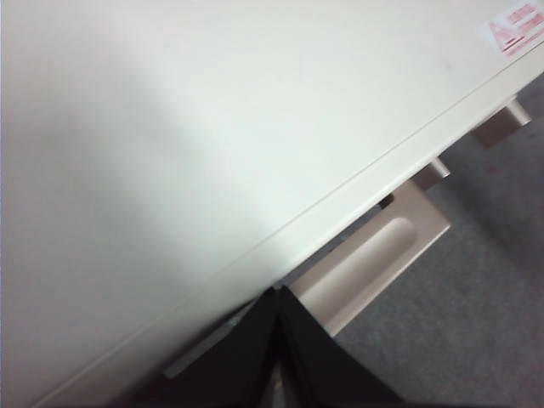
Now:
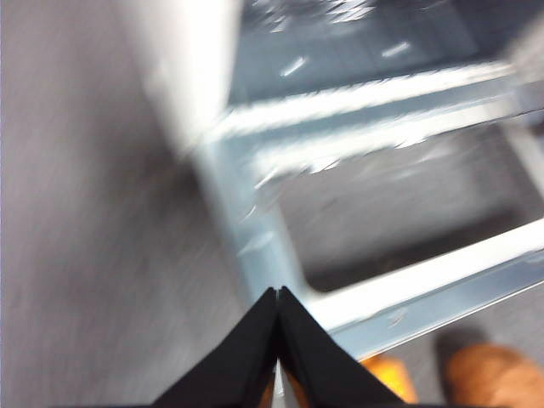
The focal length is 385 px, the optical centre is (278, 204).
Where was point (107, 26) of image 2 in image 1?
out of view
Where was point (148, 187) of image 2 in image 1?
out of view
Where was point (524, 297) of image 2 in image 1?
out of view
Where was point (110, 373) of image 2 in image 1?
out of view
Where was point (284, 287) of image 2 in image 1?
on the gripper
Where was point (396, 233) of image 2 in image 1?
out of view
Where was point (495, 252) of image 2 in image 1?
out of view
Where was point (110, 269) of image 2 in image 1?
out of view
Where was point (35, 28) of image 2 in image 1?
out of view
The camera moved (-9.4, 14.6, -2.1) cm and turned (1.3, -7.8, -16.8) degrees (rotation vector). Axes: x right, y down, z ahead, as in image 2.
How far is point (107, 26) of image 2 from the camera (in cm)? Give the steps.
In image 1: out of view, so can't triangulate
Depth by eye ~ 31.4 cm
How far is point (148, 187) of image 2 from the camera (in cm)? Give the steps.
In image 1: out of view, so can't triangulate
Depth by eye ~ 27.8 cm
